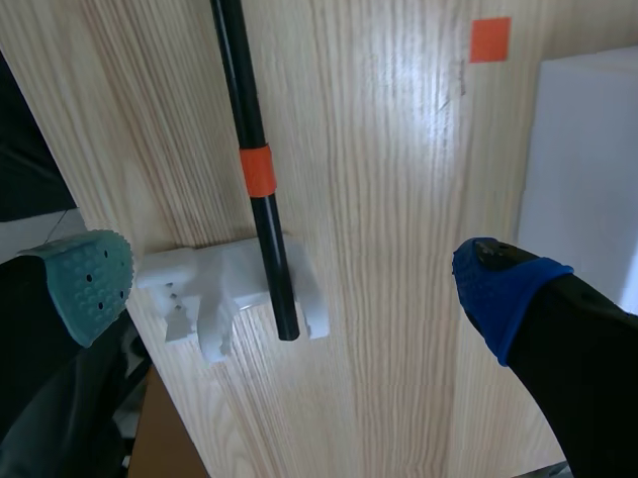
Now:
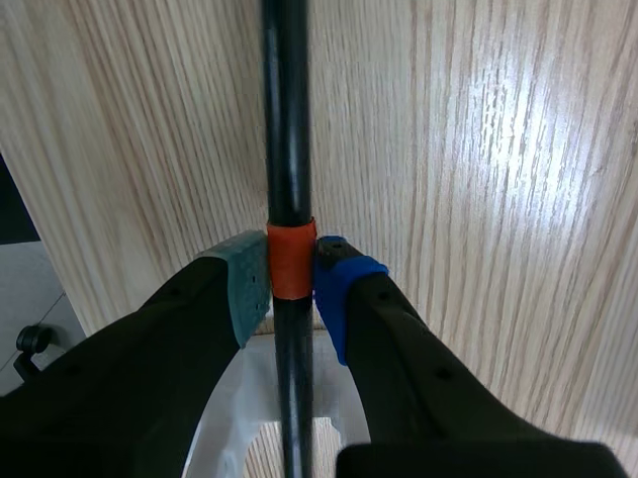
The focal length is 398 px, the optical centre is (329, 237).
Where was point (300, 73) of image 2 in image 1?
[246, 53]
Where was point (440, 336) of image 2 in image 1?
[359, 228]
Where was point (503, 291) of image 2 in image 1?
[396, 194]
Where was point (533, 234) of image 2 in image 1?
[410, 152]
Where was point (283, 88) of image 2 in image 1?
[236, 63]
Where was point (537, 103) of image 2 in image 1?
[398, 63]
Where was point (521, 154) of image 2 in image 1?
[393, 97]
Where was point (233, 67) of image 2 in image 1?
[198, 50]
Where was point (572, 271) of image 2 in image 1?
[440, 175]
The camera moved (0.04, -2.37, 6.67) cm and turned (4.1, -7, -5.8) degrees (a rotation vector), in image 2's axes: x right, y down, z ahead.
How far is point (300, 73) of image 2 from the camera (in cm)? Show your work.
In image 1: (246, 53)
Lens distortion: small
With the camera's turn undone = (246, 53) rotated by (-4.1, 7, 5.8) degrees = (314, 84)
Disparity in x = 314 - 300 = 14 px
Pixels from centre = 314 - 329 = -15 px
Depth = (focal length · move right - pixels from centre · move ahead) / disparity = (398 · 0.04 - (-15) · 6.67) / 14 = (15.92 - (-100.05)) / 14 = 115.97 / 14 = 8.3 cm
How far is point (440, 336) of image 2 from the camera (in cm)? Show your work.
In image 1: (359, 228)
Lens distortion: small
With the camera's turn undone = (359, 228) rotated by (-4.1, 7, 5.8) degrees = (408, 262)
Disparity in y = 262 - 336 = -74 px
Pixels from centre = 262 - 237 = 25 px
Depth = (focal length · move down - pixels from centre · move ahead) / disparity = (398 · (-2.37) - 25 · 6.67) / (-74) = (-943.26 - 166.75) / (-74) = -1110.01 / (-74) = 15.0 cm
